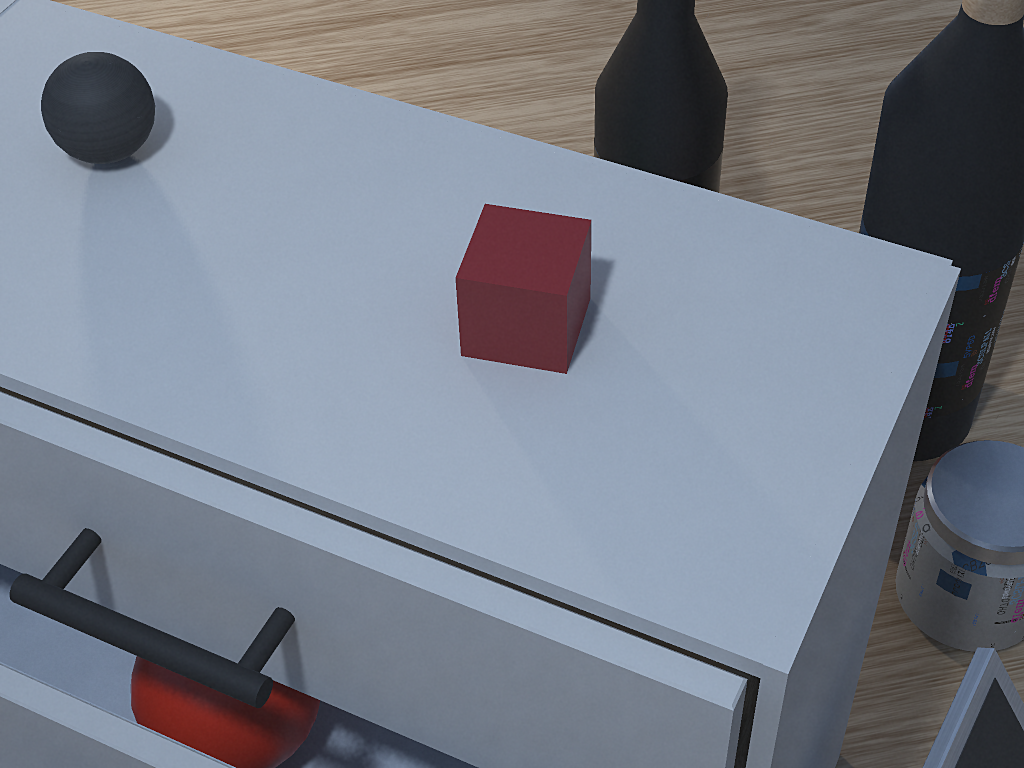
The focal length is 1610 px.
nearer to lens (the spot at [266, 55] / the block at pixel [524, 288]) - The block at pixel [524, 288]
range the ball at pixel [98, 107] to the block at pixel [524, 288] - 19.0 cm
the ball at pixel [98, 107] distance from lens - 60.4 cm
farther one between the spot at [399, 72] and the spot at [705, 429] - The spot at [399, 72]
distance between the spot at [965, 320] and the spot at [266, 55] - 62.4 cm
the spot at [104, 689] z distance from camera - 73.7 cm
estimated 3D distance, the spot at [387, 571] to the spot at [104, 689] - 28.0 cm
